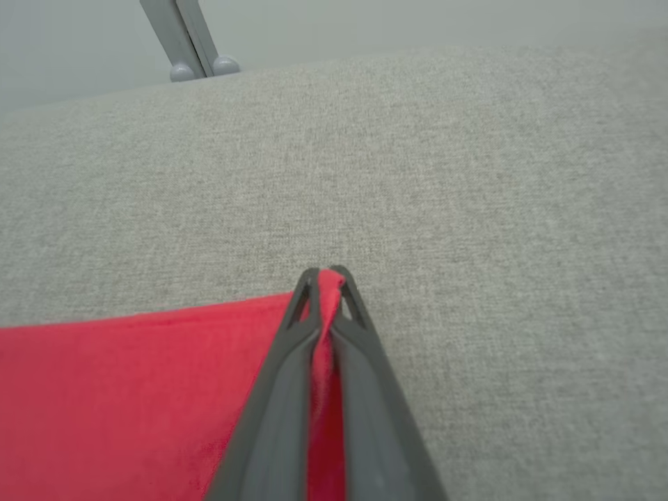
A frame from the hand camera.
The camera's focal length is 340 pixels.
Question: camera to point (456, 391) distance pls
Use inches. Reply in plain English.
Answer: Looking through the camera, point (456, 391) is about 4.2 inches away.

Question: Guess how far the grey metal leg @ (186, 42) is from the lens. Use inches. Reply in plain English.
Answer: The range from the camera to the grey metal leg @ (186, 42) is 18.8 inches.

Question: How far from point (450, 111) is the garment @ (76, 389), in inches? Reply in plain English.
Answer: The garment @ (76, 389) and point (450, 111) are 8.0 inches apart.

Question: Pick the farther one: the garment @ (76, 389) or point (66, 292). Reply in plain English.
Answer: Between the garment @ (76, 389) and point (66, 292), the greater distance from the camera belongs to point (66, 292).

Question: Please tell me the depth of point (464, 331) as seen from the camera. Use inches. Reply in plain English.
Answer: The distance between the lens and point (464, 331) is 4.6 inches.

